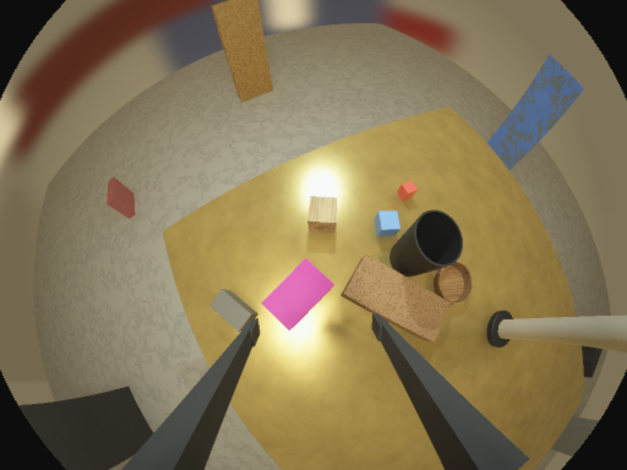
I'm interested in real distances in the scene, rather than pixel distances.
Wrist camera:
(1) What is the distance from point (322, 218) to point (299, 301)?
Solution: 151 millimeters
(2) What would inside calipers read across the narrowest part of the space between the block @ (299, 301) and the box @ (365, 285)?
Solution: 20 millimeters
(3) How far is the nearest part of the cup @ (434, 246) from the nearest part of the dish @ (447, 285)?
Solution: 31 millimeters
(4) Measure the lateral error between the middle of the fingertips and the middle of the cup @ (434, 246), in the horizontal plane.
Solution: 211 millimeters
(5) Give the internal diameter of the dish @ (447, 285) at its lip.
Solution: 83 millimeters
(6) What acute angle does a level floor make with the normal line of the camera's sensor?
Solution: 70°
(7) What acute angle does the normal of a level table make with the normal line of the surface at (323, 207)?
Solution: 0°
